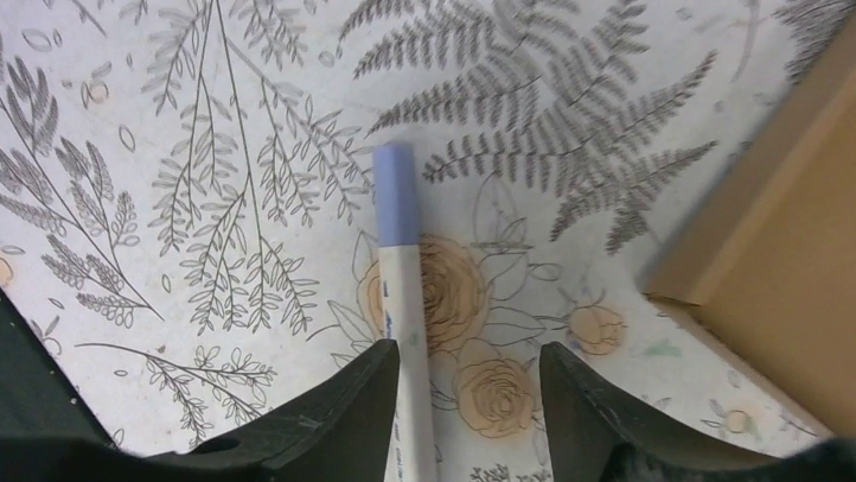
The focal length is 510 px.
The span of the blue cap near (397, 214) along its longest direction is 3 cm.
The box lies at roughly 17 cm from the camera.
